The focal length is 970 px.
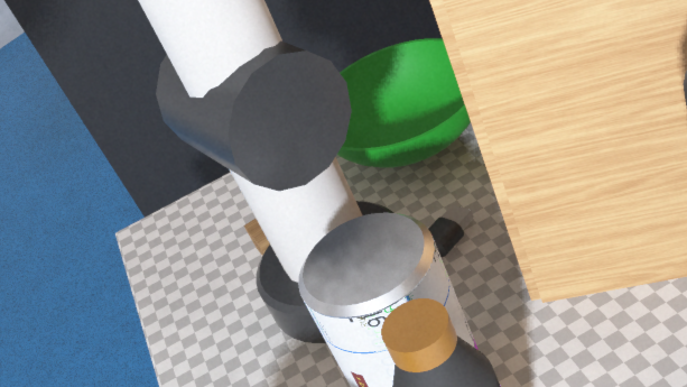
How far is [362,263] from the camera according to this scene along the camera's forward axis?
1.616 ft

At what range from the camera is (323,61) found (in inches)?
20.76

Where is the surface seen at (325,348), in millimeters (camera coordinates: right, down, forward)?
(-11, 98, 615)

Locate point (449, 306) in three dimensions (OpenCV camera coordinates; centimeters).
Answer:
(5.5, 5.9, 50.0)

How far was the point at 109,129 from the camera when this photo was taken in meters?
1.08

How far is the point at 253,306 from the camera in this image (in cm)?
67.0

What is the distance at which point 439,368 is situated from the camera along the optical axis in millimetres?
407

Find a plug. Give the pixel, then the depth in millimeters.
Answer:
[449, 228], 637 millimeters

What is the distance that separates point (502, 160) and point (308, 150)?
108 millimetres

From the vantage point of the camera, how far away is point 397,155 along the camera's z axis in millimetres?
685

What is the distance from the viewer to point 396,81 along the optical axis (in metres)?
0.79

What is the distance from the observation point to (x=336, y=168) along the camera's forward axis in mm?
587

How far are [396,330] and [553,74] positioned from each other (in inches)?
6.14

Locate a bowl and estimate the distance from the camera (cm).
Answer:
[402,104], 78.4 cm
